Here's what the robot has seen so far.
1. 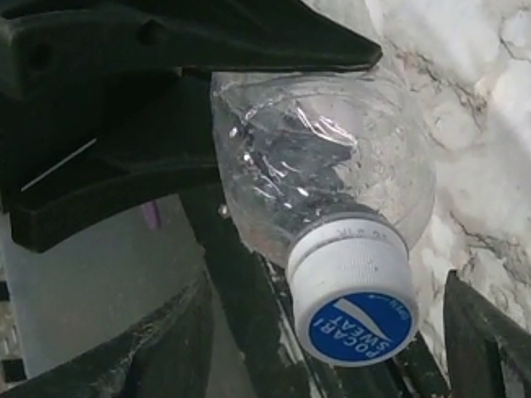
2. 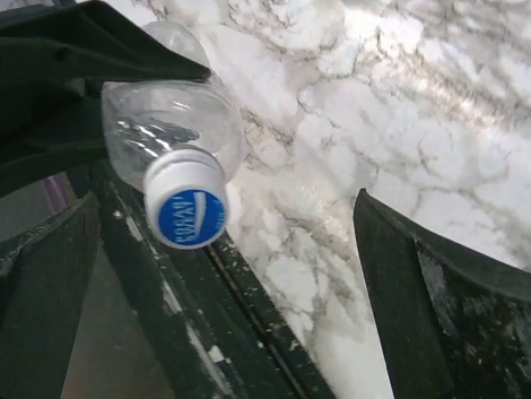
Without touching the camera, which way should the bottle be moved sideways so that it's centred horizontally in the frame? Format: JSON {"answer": "right"}
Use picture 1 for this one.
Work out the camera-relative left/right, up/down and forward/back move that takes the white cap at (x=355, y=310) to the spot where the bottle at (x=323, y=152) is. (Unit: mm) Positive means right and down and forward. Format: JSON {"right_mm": -9, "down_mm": -38, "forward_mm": 27}
